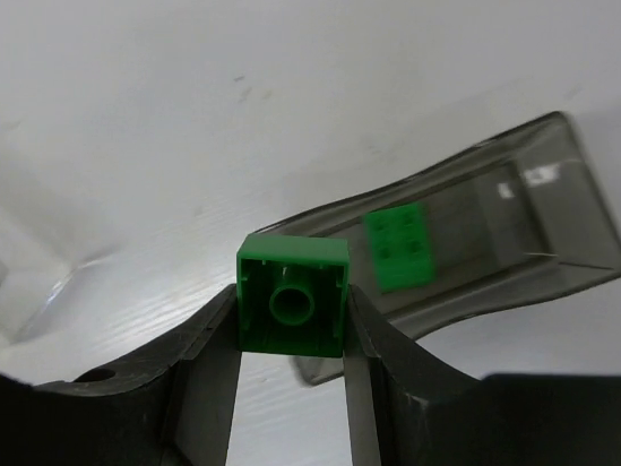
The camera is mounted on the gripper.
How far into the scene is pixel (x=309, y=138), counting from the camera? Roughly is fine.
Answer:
roughly 28 centimetres
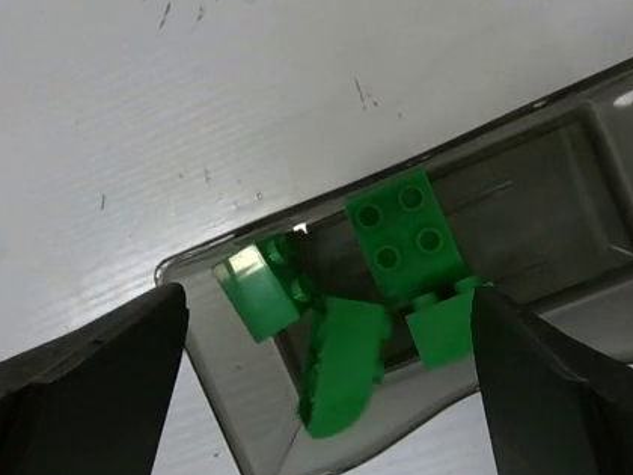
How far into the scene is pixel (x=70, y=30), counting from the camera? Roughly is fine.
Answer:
roughly 25 centimetres
